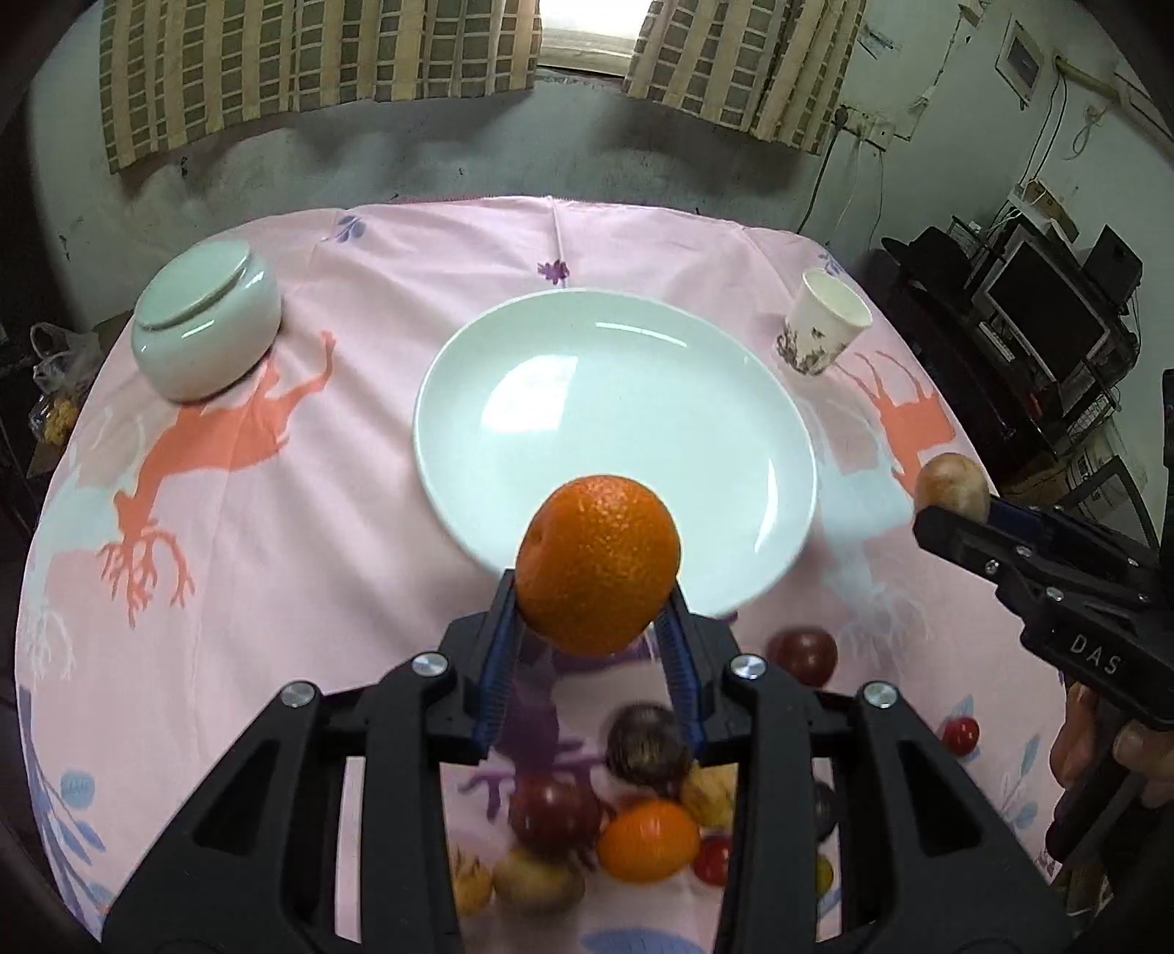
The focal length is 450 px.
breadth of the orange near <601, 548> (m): 0.04
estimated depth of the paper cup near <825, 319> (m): 0.31
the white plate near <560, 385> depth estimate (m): 0.31
